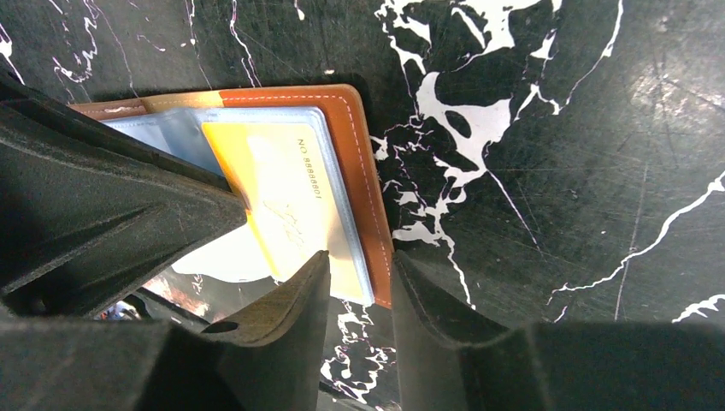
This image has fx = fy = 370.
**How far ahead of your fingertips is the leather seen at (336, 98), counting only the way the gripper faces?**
1.9 cm.

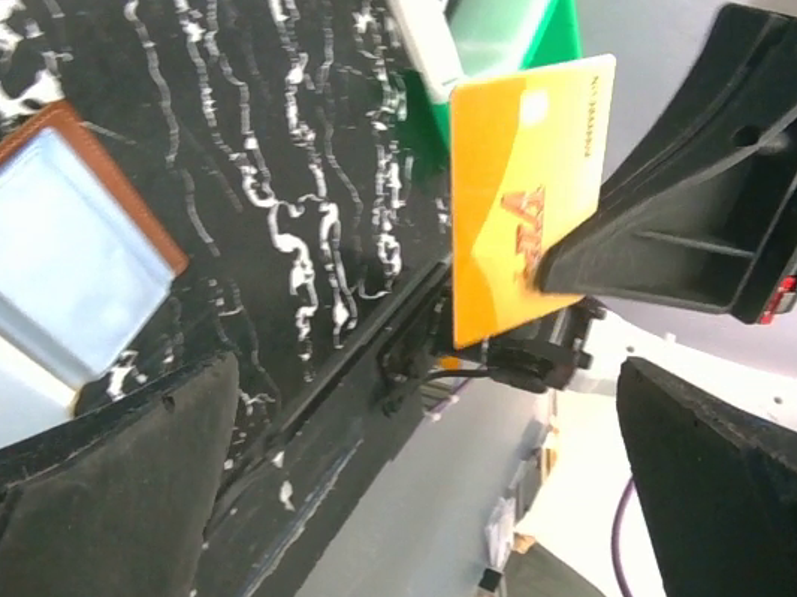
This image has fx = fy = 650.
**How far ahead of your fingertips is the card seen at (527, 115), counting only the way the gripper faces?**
6.6 cm.

